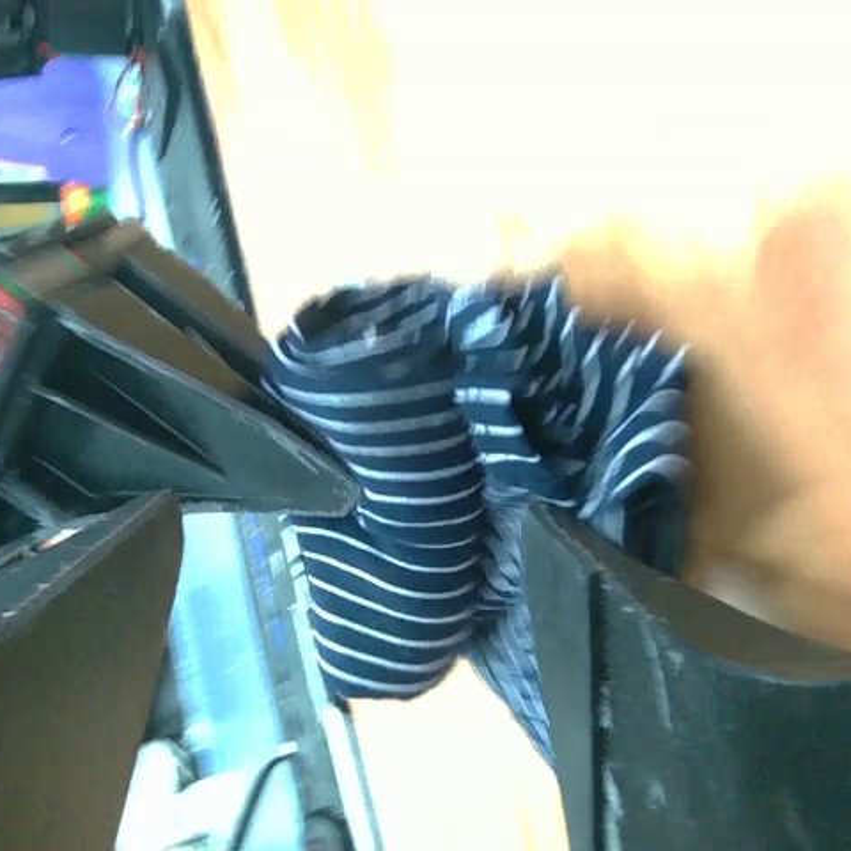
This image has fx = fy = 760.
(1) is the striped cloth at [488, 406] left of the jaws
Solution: No
